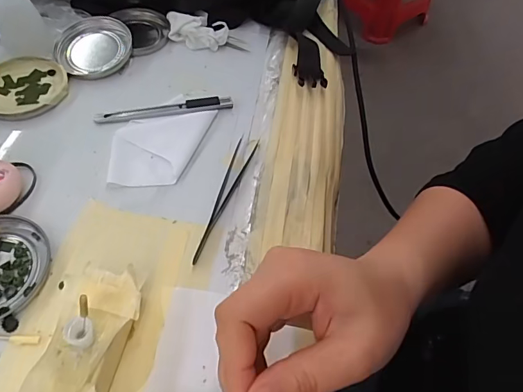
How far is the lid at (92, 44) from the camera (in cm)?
43.4
